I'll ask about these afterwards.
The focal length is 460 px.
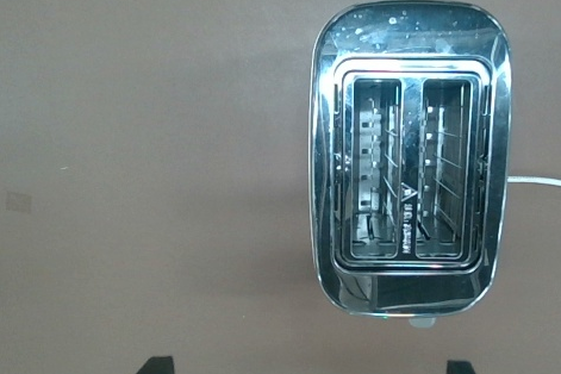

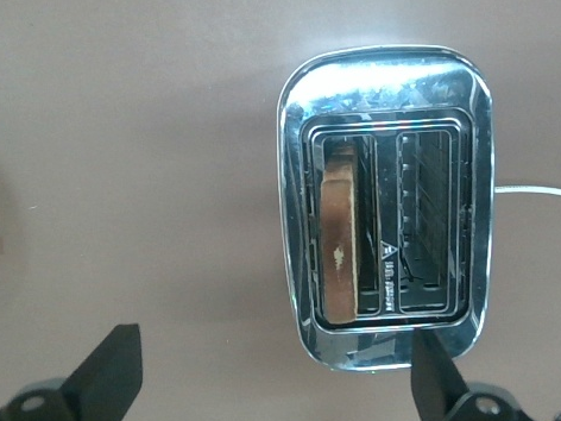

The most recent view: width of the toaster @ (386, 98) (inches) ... 6.1
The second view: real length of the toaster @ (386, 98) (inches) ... 9.7
